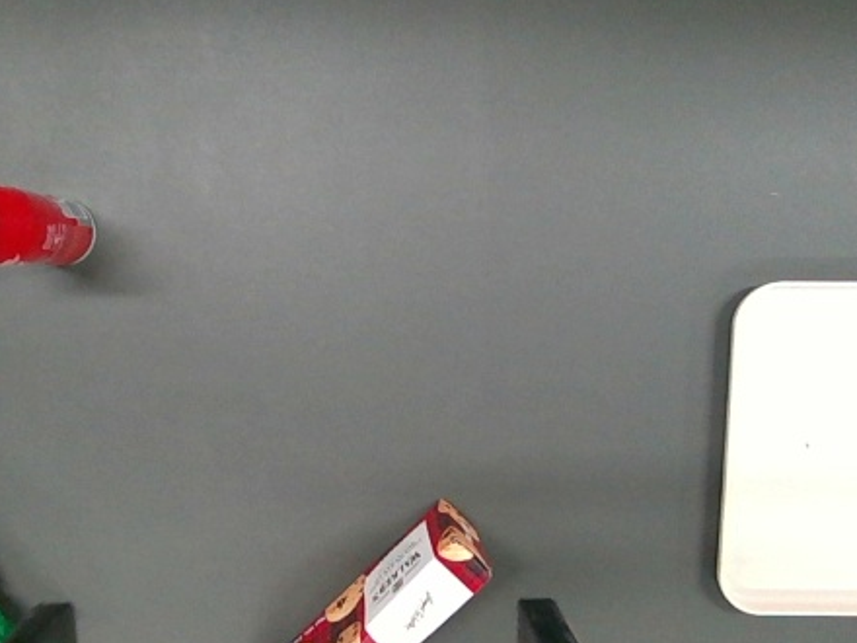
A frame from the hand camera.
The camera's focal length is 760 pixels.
Q1. Using the camera on my hand, how far up or down is the red cookie box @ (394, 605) from where I point?
[a] up 0.176 m
[b] down 0.176 m
A1. [b] down 0.176 m

Q2. What is the lateral distance, with direction, from the gripper tips to the red cookie box?
[a] left 0.047 m
[b] right 0.047 m
A2. [b] right 0.047 m

Q3. Need depth of the red cookie box from the camera.
[a] 0.325 m
[b] 0.526 m
A3. [b] 0.526 m

